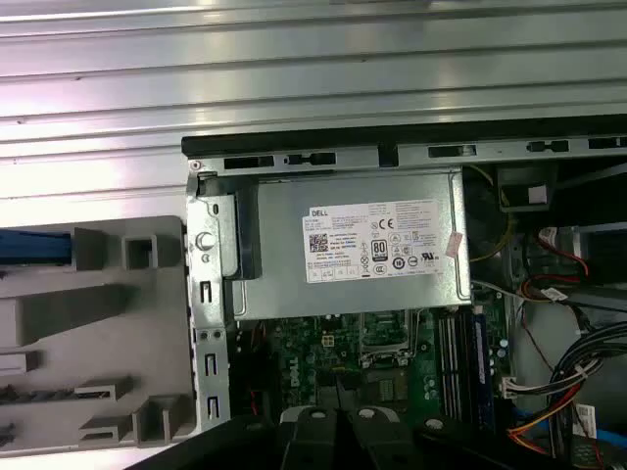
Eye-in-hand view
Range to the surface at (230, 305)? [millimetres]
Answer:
213 mm
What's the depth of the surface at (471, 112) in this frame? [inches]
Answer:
15.2 in
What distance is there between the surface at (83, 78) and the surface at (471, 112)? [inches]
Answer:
15.2 in
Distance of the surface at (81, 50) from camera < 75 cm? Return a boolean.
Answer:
True
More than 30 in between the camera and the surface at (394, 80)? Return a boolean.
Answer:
False
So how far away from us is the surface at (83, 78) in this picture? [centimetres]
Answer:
37.9 cm
